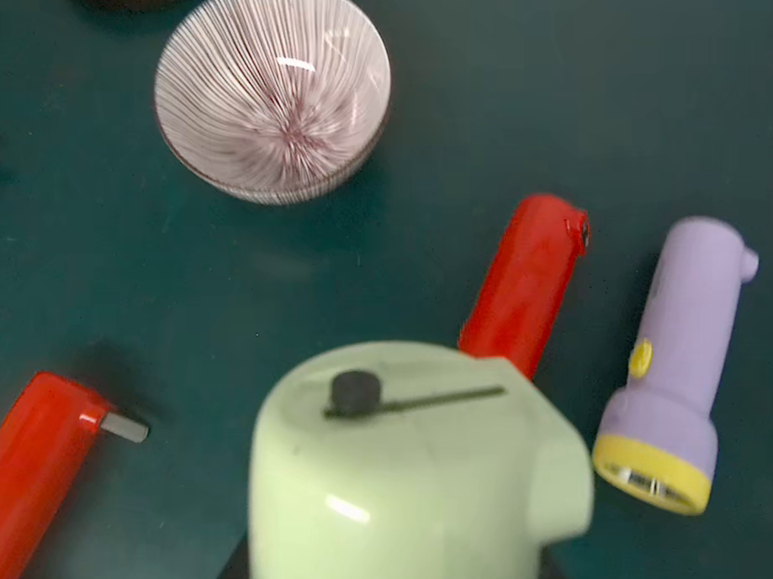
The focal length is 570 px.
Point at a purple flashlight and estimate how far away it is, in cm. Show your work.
Location: (675, 353)
Endpoints: (643, 500), (719, 220)
Size in the image = √((719 - 643)² + (500 - 220)²) = 290 px
Real size ≈ 12.9 cm
Depth = focal length × real size / size in the image = 570 × 12.9 / 290 = 25.4 cm
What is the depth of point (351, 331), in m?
0.290
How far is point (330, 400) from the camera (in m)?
0.070
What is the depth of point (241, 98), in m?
0.311
